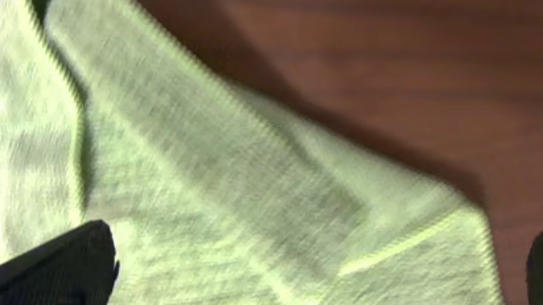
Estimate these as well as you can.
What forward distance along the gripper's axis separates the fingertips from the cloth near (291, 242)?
It's 0.073 metres.
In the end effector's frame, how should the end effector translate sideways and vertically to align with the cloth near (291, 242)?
Move the gripper 0.012 metres left and 0.061 metres down.
